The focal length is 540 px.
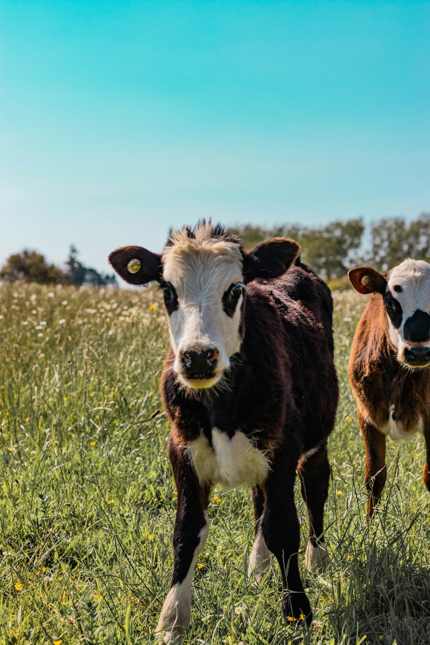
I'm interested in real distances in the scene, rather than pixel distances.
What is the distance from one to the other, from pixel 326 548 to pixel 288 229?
224ft

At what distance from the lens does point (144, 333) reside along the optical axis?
787 cm

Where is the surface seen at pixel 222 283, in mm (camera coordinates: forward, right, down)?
(3029, 44, -219)

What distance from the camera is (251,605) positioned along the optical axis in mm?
3025

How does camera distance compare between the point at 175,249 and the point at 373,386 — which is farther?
the point at 373,386

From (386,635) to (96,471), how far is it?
8.64 feet

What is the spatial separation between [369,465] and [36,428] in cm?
317

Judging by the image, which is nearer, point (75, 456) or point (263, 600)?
point (263, 600)

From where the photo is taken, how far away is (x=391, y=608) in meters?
2.86

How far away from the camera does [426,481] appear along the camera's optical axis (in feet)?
15.8

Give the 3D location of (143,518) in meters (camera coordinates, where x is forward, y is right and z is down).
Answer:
(4.02, -0.53, 1.45)

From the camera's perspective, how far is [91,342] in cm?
629

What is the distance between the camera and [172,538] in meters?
3.55

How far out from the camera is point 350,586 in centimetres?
308

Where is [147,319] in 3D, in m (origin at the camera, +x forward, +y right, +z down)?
(8.35, -1.03, -0.05)

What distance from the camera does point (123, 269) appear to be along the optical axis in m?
3.39

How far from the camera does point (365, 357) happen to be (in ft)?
17.8

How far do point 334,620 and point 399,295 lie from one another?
9.90 ft

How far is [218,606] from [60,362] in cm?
491

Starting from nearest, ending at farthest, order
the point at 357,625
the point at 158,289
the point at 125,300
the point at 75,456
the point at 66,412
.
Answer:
1. the point at 357,625
2. the point at 158,289
3. the point at 75,456
4. the point at 66,412
5. the point at 125,300

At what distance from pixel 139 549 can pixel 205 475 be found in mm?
808

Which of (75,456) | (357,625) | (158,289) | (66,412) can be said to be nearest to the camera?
(357,625)

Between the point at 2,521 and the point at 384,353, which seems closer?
the point at 2,521
